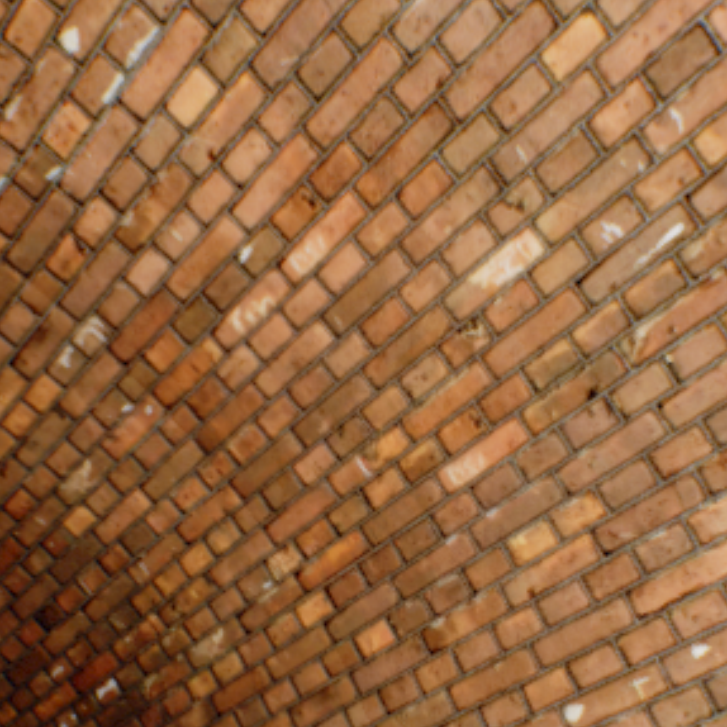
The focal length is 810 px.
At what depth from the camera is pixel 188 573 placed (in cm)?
280

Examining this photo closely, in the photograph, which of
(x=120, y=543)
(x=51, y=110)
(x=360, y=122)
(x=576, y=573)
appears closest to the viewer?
(x=576, y=573)

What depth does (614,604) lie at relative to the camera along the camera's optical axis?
200 centimetres

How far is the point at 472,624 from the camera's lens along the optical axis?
7.33ft

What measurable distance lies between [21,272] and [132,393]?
0.47 metres

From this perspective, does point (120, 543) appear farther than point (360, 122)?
Yes

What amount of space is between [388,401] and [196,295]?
2.14 feet

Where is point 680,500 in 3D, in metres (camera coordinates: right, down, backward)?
(0.79, 0.34, -1.94)

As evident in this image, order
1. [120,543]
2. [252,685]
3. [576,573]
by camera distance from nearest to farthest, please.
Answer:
1. [576,573]
2. [252,685]
3. [120,543]

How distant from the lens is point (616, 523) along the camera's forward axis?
6.66ft

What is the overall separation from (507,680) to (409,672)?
34cm

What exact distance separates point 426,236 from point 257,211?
48 centimetres

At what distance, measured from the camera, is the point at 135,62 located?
7.45 feet

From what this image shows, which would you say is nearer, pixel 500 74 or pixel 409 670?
pixel 500 74

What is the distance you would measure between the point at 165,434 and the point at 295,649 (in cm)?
83

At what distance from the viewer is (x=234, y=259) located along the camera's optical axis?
8.00ft

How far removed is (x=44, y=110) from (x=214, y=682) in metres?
1.85

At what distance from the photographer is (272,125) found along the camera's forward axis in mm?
2276

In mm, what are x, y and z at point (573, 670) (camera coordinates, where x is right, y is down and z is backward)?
(566, 822, -2026)

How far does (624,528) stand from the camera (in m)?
2.02

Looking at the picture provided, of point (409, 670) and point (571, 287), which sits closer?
point (571, 287)

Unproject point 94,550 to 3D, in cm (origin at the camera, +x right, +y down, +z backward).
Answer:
(-98, 70, -296)

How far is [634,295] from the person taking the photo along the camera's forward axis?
2.03 m
